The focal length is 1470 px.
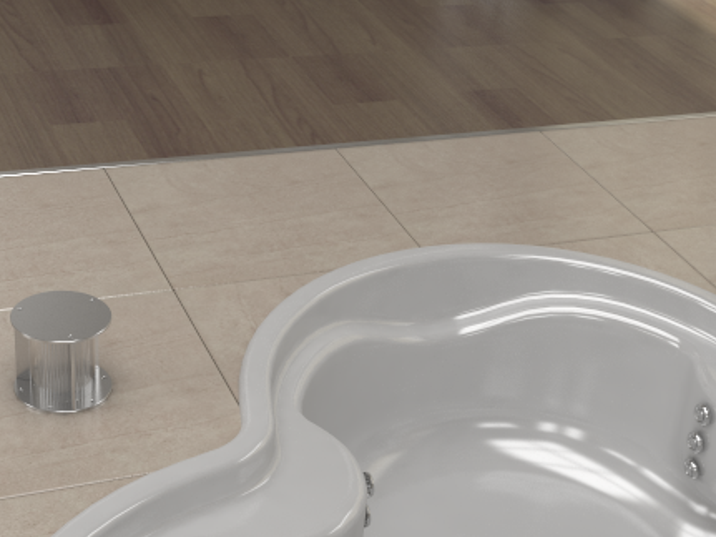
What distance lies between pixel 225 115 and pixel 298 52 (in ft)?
1.44

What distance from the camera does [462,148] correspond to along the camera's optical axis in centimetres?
325

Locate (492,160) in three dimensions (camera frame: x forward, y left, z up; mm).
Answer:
(3207, -292, 233)

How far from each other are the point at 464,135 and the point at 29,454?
4.79ft

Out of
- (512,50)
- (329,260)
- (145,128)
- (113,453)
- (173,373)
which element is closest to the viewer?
(113,453)

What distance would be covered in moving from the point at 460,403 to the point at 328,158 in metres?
0.61

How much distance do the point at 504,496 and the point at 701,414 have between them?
444 millimetres

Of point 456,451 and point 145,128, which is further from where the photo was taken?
point 145,128

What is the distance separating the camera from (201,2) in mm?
3889

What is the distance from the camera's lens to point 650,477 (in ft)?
9.24

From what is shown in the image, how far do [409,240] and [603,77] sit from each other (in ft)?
3.53

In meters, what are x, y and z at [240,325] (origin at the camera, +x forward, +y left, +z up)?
(2.53, 0.20, -0.10)

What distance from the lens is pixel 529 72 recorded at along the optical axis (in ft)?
12.1

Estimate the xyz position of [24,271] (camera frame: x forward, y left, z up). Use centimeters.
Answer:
(262, 59, -1)

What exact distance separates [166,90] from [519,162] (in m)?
0.81

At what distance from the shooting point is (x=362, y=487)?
7.37ft

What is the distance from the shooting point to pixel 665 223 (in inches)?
119

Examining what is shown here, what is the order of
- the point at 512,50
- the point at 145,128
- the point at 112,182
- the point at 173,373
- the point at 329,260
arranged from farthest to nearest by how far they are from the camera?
the point at 512,50 > the point at 145,128 > the point at 112,182 > the point at 329,260 > the point at 173,373

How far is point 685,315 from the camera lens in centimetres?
274

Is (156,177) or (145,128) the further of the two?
(145,128)

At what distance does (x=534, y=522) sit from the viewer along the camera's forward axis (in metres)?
2.75

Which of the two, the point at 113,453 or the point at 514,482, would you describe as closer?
the point at 113,453

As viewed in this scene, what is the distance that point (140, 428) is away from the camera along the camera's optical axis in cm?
225
